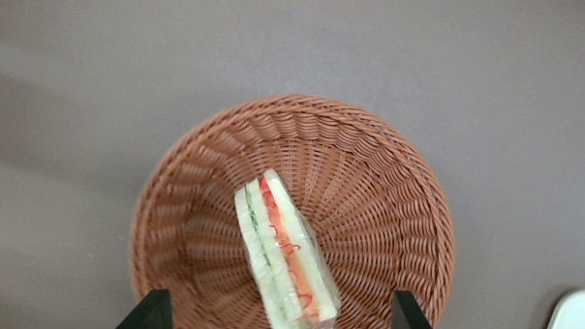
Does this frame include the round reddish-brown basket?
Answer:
yes
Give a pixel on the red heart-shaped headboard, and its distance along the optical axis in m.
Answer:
no red heart-shaped headboard in view
